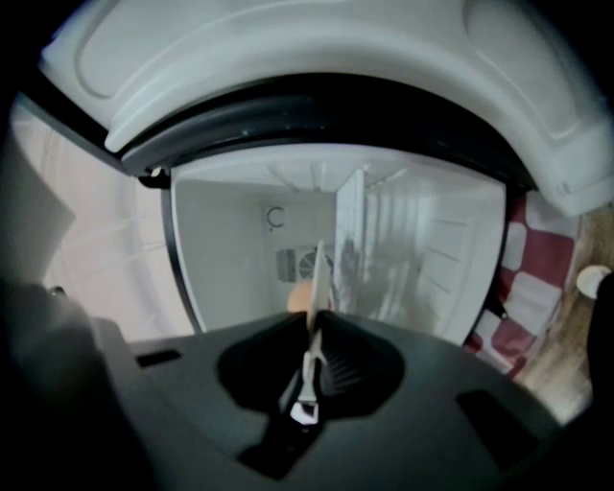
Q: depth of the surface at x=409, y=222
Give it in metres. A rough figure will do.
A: Roughly 0.31 metres.
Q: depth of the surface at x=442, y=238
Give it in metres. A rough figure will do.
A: Roughly 0.22 metres.
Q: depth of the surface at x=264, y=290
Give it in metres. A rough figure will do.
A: Roughly 0.34 metres.
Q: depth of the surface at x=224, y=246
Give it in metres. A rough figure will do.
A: Roughly 0.20 metres.
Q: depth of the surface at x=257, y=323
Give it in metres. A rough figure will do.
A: Roughly 0.08 metres.
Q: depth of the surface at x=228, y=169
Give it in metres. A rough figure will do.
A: Roughly 0.12 metres.
